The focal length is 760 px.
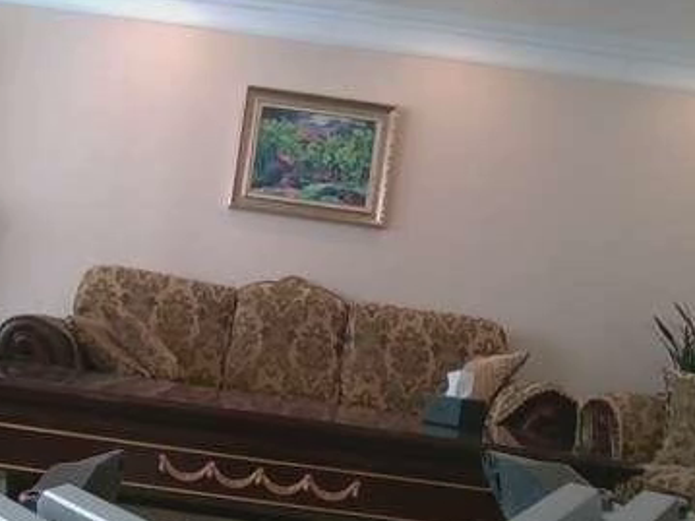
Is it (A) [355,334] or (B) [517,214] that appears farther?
(B) [517,214]

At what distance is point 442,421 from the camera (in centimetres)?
204.3

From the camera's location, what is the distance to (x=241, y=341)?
344.5 centimetres

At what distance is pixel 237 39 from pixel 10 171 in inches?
53.14

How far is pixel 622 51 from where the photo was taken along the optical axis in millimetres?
4142

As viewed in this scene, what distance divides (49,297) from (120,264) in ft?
1.29

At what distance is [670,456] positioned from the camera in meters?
2.49

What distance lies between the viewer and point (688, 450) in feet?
8.15

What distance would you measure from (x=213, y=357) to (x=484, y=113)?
1.89m

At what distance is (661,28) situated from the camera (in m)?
4.00

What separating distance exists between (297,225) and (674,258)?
6.339 feet

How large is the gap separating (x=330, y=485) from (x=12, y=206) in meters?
2.74

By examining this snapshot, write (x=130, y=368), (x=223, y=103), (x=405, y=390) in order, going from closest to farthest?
(x=130, y=368)
(x=405, y=390)
(x=223, y=103)

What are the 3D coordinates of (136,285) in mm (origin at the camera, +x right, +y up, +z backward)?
(-984, -116, -3448)

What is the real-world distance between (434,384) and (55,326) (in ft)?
5.29

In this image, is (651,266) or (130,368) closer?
(130,368)

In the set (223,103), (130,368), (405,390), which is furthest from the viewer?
(223,103)

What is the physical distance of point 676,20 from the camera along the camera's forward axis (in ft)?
12.77

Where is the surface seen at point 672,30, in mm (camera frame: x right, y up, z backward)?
(1610, 1148, -3988)

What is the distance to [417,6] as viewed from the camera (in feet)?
13.18

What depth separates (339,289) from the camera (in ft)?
12.57

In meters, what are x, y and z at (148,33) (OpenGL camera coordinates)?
(-1.041, 1.181, -3.897)
